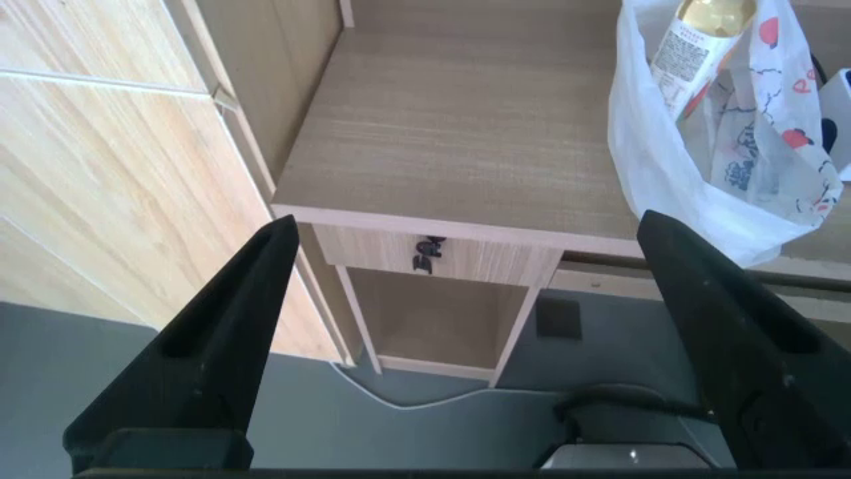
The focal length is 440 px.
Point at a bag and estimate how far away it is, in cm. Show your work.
Position in the image: (737, 177)
Edges: (608, 133), (821, 133)
Size in pixels = 821 - 608 = 213 px
Real size: about 20.4 cm
Distance from the camera = focal length * real size / size in pixels = 440 * 20.4 / 213 = 42.1 cm
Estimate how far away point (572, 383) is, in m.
1.050
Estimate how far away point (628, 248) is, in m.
0.437
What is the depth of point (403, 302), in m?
1.007
